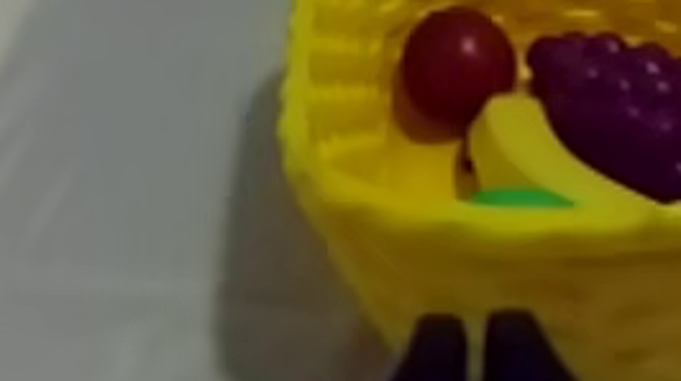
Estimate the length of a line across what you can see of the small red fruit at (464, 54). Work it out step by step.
Physical size ≈ 5.0 cm
Edges: (409, 105), (497, 26)
Size in the image = sqrt((497 - 409)^2 + (105 - 26)^2) = 118 px
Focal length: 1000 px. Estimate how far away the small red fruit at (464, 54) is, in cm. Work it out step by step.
Depth = focal length * physical size / size in the image = 1000 * 5.0 / 118 = 42.4 cm
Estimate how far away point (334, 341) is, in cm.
35.6
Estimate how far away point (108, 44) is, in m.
0.546
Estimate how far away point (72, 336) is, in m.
0.375
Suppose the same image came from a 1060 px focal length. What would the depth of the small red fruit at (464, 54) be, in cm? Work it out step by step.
Depth = focal length * physical size / size in the image = 1060 * 5.0 / 118 = 44.9 cm
